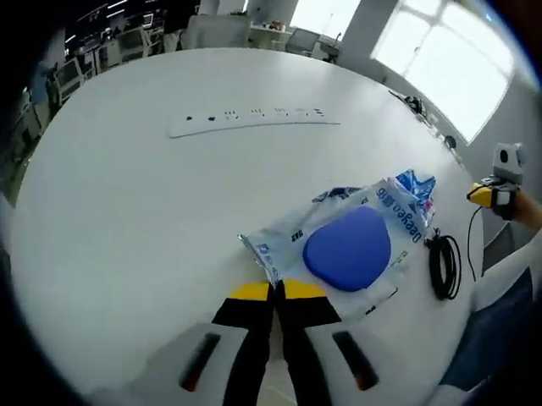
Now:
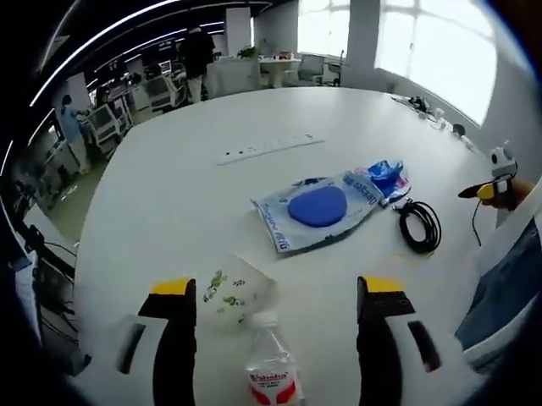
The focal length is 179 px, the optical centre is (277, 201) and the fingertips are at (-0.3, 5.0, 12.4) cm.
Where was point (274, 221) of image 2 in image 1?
[282, 281]
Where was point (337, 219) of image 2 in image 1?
[380, 272]
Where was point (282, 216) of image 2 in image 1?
[295, 272]
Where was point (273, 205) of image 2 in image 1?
[281, 247]
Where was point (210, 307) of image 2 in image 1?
out of view
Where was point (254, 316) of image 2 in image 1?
out of view
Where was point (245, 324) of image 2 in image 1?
out of view
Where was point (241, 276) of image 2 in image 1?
out of view
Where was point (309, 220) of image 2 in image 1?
[341, 278]
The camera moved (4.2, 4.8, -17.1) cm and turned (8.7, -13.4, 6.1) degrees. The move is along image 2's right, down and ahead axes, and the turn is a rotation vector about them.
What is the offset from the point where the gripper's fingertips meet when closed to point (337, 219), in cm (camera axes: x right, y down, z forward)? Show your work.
In image 1: (380, 272)
Lens distortion: too large to triangulate
Estimated depth: about 27.8 cm
Right of the camera: about 9.8 cm
Down from the camera: about 3.0 cm
From the fingertips = (right, down, depth) - fingertips = (9.8, 3.0, 27.8) - (-0.3, 5.0, 12.4) = (10.1, -2.0, 15.4) cm
Is that point where the fingertips would close? no
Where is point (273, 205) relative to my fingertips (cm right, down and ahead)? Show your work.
In image 1: (281, 247)
Lens distortion: small
Corrected for the turn = (281, 247) rotated by (-8.7, 13.4, -6.1) degrees = (332, 277)
Disparity in y = 277 - 205 = 72 px
Pixels from centre = 277 - 201 = 76 px
Depth = (focal length * move down - pixels from centre * move ahead) / disparity = (179 * 4.8 - 76 * (-17.1)) / 72 = (859.2 - (-1299.6)) / 72 = 2158.8 / 72 = 30.0 cm
Right of the camera: about -0.5 cm
Down from the camera: about 0.7 cm
From the fingertips = (right, down, depth) - fingertips = (-0.5, 0.7, 30.0) - (-0.3, 5.0, 12.4) = (-0.2, -4.3, 17.6) cm
Is that point where the fingertips would close? no
